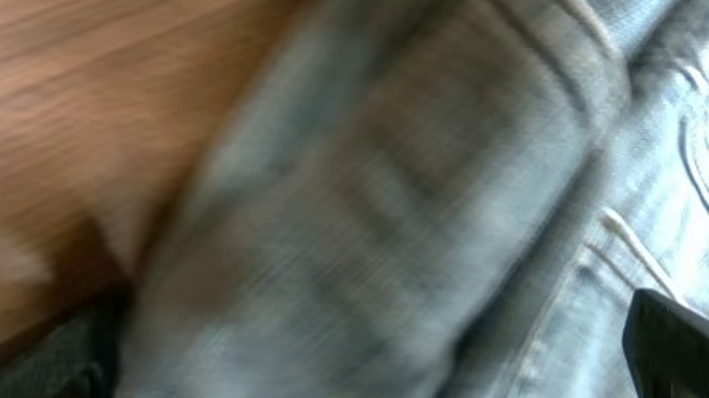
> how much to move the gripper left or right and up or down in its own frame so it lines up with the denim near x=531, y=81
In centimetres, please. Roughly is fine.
right: 3 cm, up: 4 cm
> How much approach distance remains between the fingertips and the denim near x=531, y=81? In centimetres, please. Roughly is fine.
3 cm
